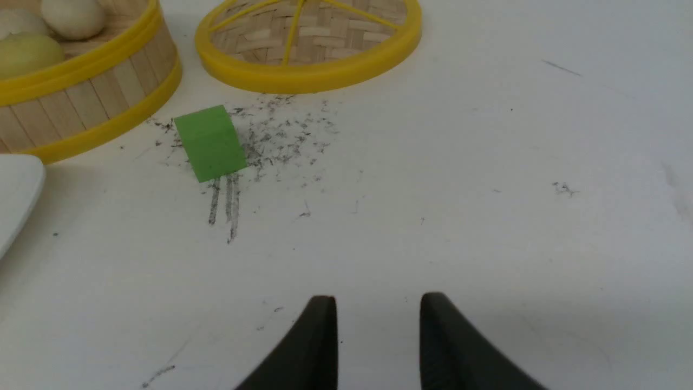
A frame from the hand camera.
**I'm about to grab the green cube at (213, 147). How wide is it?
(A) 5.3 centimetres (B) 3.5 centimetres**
(B)

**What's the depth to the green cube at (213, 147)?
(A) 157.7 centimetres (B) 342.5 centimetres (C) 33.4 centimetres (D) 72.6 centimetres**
(C)

